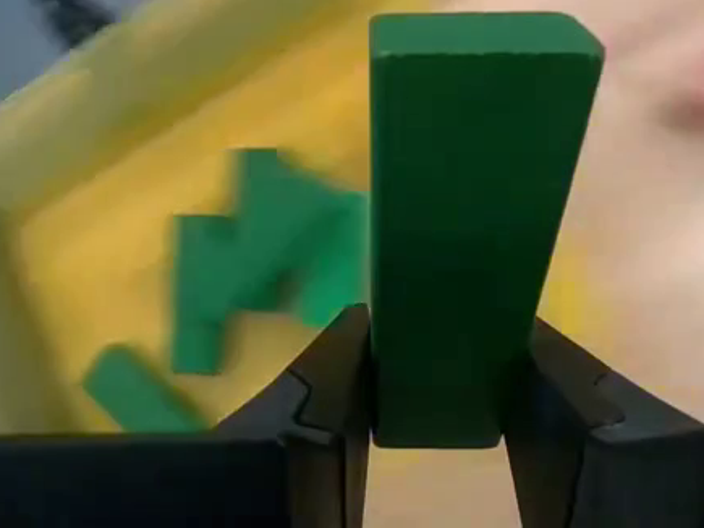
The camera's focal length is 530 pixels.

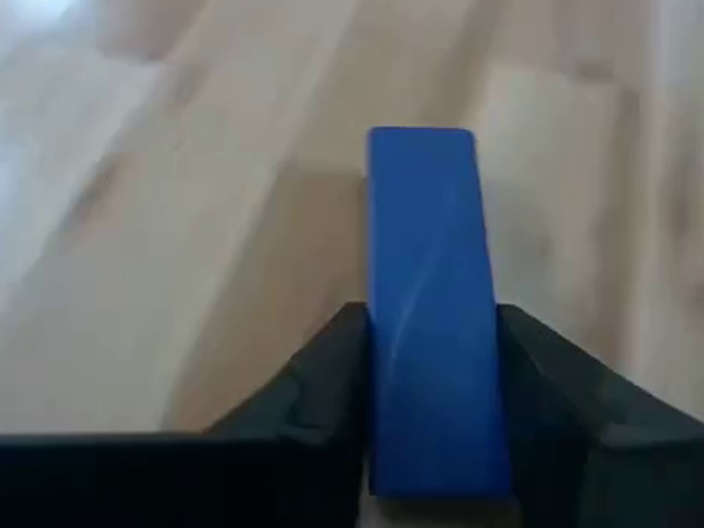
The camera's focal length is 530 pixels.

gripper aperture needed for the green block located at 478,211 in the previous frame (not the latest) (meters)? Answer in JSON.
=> {"result_m": 0.024}
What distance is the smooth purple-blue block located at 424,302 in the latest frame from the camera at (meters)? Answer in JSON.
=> {"result_m": 0.096}
